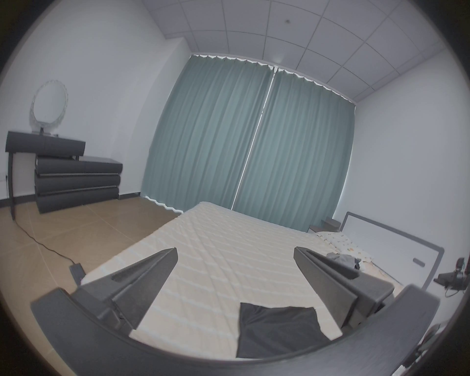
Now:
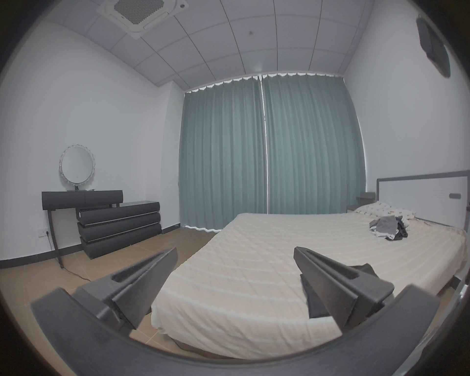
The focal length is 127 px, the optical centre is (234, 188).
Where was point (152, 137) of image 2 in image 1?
[138, 90]
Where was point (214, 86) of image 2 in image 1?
[225, 59]
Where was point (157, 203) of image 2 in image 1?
[120, 165]
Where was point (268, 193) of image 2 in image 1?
[238, 188]
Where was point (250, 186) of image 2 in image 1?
[223, 175]
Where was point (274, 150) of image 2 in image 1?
[259, 147]
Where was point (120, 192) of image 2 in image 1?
[83, 143]
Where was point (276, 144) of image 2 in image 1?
[264, 142]
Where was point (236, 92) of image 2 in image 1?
[244, 73]
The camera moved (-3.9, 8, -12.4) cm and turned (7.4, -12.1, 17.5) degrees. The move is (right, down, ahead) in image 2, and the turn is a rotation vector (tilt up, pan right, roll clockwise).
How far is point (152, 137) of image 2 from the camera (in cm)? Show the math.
Same point in image 1: (138, 90)
Lens distortion: too large to triangulate
Estimated depth ≈ 194.8 cm
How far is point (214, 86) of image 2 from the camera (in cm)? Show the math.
Same point in image 1: (225, 59)
Lens distortion: too large to triangulate
Estimated depth ≈ 215.8 cm
